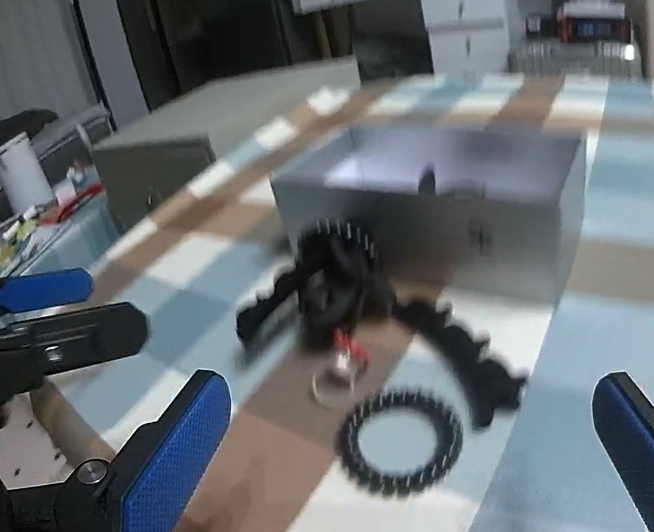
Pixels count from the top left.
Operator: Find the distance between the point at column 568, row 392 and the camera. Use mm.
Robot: 169 millimeters.
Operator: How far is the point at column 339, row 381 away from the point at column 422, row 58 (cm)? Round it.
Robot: 200 centimeters.
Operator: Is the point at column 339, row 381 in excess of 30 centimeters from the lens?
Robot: No.
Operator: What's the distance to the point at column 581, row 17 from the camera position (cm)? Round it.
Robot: 110 centimeters.
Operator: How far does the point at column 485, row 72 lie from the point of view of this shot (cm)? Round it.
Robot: 160 centimeters.
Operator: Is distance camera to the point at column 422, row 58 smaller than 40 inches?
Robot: No.
